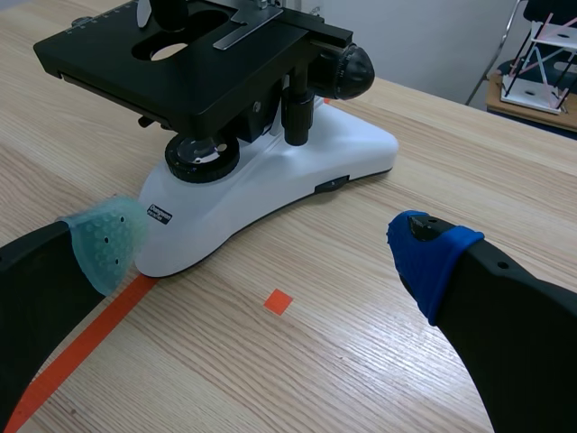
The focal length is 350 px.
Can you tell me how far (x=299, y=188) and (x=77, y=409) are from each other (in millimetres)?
263

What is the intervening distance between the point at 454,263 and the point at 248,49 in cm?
19.0

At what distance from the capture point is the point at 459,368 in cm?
28.4

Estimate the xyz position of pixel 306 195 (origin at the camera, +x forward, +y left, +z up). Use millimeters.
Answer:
(379, -13, 21)

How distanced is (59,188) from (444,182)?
0.445 meters

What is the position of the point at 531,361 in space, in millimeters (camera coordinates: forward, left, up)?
(70, -48, -30)

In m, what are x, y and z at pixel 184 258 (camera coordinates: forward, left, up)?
(0.312, 0.097, -0.039)

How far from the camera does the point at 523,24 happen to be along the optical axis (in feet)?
3.787

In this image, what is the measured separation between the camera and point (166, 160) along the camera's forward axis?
0.308m

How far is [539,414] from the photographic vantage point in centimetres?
6.9

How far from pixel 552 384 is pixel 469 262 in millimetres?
30

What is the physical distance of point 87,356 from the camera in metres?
0.283

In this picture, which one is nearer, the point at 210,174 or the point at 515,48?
the point at 210,174

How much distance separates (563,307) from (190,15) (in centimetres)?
27.4

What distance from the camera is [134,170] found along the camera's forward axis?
0.414 metres

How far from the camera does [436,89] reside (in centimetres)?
142.5

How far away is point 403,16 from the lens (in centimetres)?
121.2

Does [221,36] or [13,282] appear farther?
[221,36]

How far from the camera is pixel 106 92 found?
206 mm

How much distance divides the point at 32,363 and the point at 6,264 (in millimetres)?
26

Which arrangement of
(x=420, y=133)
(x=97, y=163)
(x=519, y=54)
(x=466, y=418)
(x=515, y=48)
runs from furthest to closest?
(x=515, y=48), (x=519, y=54), (x=420, y=133), (x=97, y=163), (x=466, y=418)

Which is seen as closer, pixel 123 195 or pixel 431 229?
pixel 431 229

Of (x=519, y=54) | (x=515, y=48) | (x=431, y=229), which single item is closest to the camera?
(x=431, y=229)
